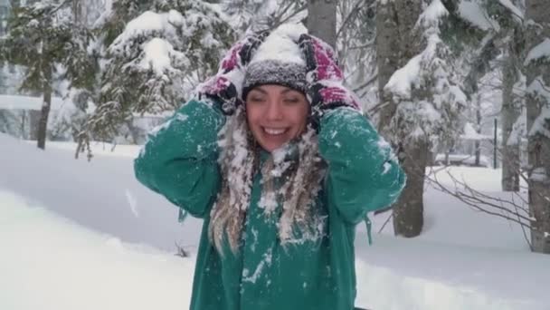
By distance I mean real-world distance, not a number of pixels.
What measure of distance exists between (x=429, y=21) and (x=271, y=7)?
6.35 metres

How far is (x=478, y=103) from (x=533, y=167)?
2508 centimetres

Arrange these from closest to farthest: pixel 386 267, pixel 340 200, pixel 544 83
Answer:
1. pixel 340 200
2. pixel 386 267
3. pixel 544 83

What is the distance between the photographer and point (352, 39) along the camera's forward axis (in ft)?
38.0

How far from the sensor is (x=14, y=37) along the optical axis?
8.80 metres

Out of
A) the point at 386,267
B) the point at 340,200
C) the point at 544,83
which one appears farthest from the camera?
the point at 544,83

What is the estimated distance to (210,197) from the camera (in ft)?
6.45

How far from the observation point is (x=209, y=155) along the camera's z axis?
191 centimetres

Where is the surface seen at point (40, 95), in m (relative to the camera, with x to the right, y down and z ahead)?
(-9.65, -2.44, 24.28)

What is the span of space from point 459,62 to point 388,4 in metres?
3.14

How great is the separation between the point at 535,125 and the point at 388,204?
4.59 metres

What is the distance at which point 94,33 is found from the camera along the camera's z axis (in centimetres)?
890

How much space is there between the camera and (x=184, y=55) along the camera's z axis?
711cm

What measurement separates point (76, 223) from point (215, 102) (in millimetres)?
4478

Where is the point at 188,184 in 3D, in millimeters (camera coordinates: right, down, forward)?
(-273, 93, 1863)

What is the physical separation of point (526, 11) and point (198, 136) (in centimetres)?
533

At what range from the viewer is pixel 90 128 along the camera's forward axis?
7871 millimetres

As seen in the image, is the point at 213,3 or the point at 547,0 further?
the point at 213,3

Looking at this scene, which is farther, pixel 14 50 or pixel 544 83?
pixel 14 50

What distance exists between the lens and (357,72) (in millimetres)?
14945

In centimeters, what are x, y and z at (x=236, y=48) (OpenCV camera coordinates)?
(-13, -37, 205)

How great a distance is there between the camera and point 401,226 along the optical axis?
28.1ft

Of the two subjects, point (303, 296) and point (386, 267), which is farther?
point (386, 267)
